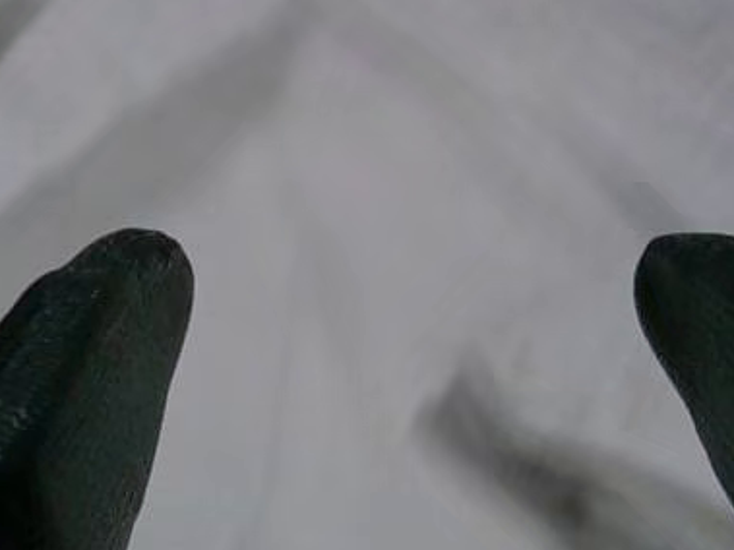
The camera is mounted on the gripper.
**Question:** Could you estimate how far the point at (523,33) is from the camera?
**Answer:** 43.5 cm.

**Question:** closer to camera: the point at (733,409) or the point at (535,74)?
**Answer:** The point at (733,409) is the nearer one.

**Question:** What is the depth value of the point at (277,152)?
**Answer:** Looks like 37.8 cm.

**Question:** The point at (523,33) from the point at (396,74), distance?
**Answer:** About 8.3 cm.

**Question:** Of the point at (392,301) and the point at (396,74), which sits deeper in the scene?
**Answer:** It would be the point at (396,74).

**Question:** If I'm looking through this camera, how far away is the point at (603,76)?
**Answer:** About 41.3 cm.

